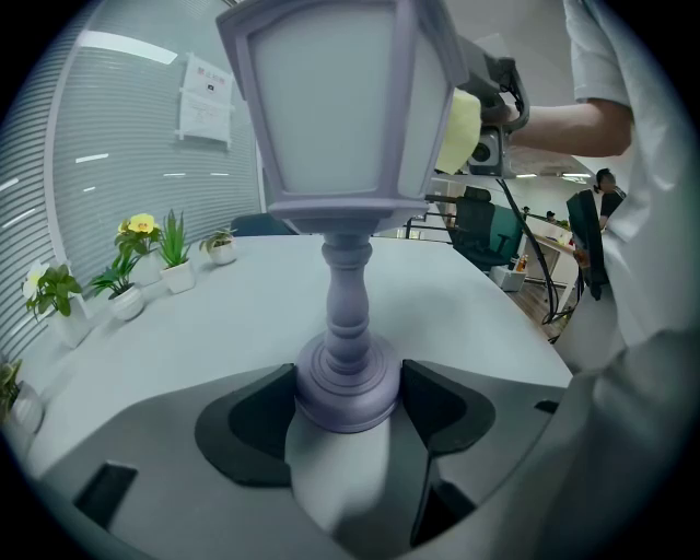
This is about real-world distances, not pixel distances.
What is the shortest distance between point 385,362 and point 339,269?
0.063 meters

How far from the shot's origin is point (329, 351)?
76 mm

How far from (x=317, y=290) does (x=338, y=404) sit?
0.164 metres

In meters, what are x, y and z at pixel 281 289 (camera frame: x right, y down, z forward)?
(-0.098, 0.013, 0.224)

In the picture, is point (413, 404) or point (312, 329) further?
point (312, 329)

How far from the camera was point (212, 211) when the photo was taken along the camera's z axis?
0.677 m

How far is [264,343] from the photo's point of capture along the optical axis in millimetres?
136

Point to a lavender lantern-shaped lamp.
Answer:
(340, 121)

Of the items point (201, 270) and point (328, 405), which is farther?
point (201, 270)

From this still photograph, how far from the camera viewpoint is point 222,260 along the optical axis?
30.2cm

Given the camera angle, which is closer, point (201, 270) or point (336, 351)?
point (336, 351)

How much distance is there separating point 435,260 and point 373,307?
0.733 feet

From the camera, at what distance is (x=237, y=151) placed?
728 millimetres

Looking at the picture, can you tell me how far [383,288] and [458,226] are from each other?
6.229ft

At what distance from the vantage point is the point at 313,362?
86 mm

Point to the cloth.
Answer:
[459, 128]

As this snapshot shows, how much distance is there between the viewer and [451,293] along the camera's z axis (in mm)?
213

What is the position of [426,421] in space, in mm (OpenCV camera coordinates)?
(36, 68, 61)

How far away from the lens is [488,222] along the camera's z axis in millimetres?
1406
